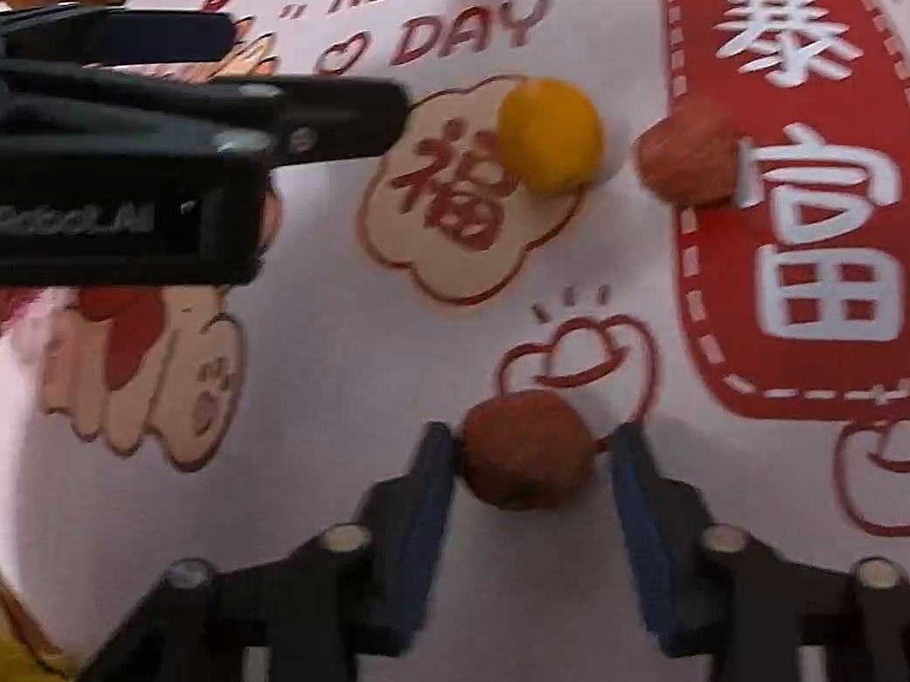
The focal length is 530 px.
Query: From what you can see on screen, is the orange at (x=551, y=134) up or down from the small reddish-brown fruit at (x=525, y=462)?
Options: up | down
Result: up
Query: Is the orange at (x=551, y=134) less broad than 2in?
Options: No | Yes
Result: Yes
